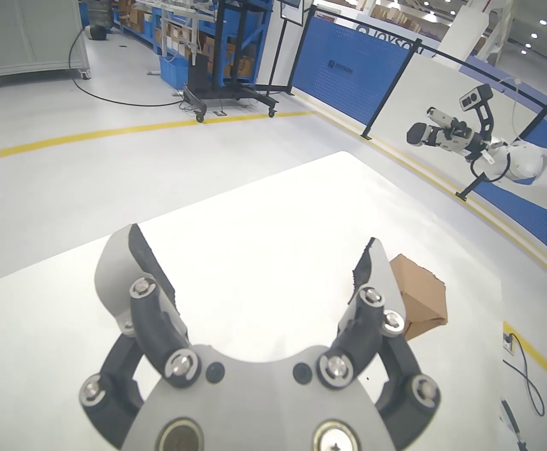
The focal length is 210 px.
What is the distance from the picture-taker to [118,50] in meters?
2.920

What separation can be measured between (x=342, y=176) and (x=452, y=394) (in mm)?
517

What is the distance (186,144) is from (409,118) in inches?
105.35

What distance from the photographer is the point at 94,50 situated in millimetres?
2733

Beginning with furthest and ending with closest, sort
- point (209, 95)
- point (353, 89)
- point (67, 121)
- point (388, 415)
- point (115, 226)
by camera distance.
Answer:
point (353, 89) → point (209, 95) → point (67, 121) → point (115, 226) → point (388, 415)

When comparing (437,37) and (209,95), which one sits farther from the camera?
(437,37)

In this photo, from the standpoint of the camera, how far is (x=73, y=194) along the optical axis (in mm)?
1043

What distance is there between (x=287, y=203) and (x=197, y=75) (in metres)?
2.222

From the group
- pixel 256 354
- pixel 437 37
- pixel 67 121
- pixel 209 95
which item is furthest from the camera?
pixel 437 37

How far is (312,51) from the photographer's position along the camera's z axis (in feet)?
9.414

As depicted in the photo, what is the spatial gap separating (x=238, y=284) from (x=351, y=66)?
3.485 metres

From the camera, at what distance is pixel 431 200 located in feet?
6.936

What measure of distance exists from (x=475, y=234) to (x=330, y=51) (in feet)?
9.501

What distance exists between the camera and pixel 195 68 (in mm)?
1920

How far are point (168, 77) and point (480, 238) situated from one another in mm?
3815

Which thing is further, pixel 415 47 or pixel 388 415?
pixel 415 47

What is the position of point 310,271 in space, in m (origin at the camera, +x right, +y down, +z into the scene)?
(0.084, 0.072, 0.346)

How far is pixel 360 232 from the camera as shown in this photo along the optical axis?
0.454m

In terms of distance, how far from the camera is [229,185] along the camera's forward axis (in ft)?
4.626

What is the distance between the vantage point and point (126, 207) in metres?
1.076

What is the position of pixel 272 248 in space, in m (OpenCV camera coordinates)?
(0.018, 0.033, 0.354)

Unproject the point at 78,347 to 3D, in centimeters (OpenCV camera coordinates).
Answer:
(-18.7, 12.1, 19.5)

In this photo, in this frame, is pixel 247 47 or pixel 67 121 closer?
pixel 67 121
